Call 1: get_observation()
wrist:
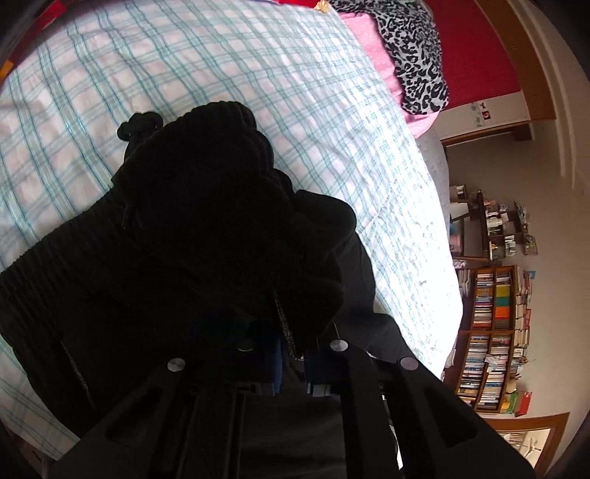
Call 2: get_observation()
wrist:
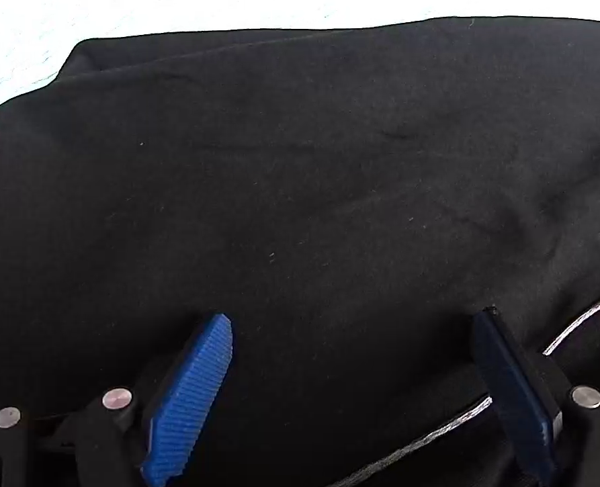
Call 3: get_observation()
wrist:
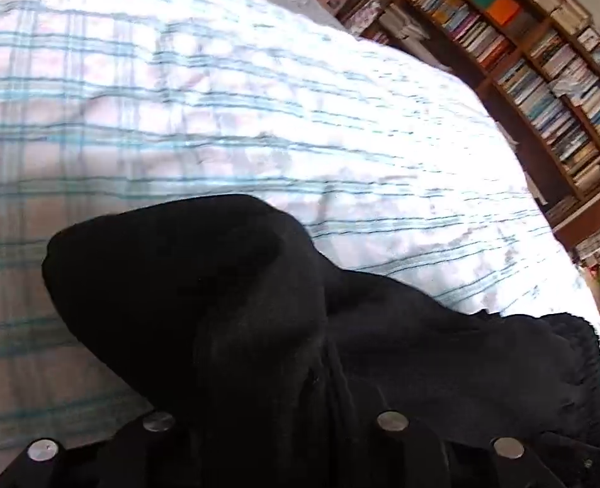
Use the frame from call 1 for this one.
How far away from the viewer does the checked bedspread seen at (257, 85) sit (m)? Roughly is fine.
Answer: 0.2 m
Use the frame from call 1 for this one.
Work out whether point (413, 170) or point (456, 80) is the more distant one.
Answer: point (456, 80)
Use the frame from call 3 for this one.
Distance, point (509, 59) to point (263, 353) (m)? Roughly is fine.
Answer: 2.3 m
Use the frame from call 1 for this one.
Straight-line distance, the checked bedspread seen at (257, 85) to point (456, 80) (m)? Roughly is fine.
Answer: 3.4 m
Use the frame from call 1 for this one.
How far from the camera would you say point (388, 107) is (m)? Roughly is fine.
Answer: 0.4 m
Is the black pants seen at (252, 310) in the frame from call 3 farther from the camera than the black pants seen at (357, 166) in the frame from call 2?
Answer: no
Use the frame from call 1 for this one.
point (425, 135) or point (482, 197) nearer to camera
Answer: point (425, 135)
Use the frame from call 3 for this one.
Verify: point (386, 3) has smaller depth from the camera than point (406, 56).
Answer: no
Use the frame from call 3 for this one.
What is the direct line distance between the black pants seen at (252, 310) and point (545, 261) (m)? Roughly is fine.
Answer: 0.6 m
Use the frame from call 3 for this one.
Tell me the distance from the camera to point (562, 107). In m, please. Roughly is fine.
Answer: 1.6 m
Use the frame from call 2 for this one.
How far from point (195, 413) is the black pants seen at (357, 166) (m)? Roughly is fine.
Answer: 0.1 m
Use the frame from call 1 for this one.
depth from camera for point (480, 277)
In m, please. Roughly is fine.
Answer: 2.0 m
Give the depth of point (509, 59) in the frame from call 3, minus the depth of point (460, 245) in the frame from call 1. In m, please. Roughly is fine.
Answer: -0.7 m
